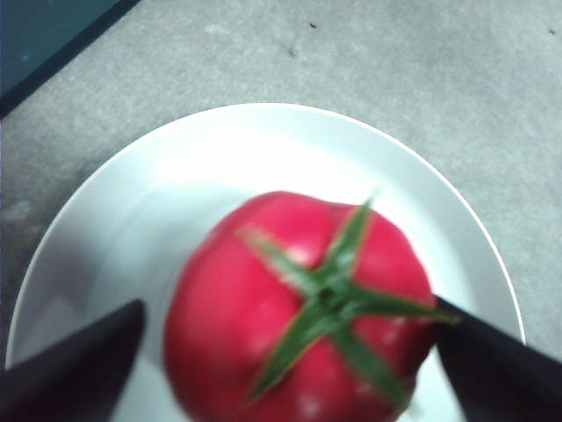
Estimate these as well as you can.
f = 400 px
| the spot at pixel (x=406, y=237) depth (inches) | 4.3 |
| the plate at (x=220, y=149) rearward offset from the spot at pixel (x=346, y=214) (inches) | 2.7 |
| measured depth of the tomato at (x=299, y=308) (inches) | 3.6 |
